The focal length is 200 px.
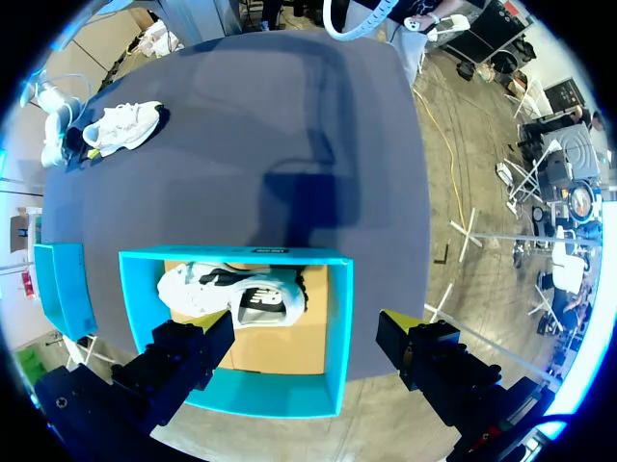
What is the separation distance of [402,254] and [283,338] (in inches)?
12.11

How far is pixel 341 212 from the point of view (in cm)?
39.3

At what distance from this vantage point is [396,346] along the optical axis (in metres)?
0.080

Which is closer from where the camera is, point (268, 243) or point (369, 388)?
point (268, 243)

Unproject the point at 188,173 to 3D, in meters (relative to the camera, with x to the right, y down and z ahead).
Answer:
(-0.254, -0.133, 0.371)

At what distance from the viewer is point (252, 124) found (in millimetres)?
377

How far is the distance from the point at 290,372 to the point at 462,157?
72.77 inches

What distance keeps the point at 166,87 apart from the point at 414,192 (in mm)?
719

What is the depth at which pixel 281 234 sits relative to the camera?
1.268 ft

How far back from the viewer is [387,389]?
4.212 feet

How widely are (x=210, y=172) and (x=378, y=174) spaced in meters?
0.349

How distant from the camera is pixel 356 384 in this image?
4.123 feet

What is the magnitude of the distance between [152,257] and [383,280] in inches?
16.71

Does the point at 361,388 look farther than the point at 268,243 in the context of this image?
Yes

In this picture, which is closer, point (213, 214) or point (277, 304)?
point (277, 304)

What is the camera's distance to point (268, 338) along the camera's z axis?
38.3 centimetres

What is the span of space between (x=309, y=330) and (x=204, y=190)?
14.24 inches

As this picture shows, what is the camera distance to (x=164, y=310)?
1.139ft

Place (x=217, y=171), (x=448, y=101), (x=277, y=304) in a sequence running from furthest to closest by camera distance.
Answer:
1. (x=448, y=101)
2. (x=217, y=171)
3. (x=277, y=304)

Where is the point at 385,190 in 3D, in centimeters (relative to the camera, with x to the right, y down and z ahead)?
(16.4, -9.5, 39.8)

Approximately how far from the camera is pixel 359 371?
0.405 m

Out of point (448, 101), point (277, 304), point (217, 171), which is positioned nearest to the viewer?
point (277, 304)

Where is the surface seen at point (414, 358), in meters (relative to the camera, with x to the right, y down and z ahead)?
(0.043, 0.049, 0.062)
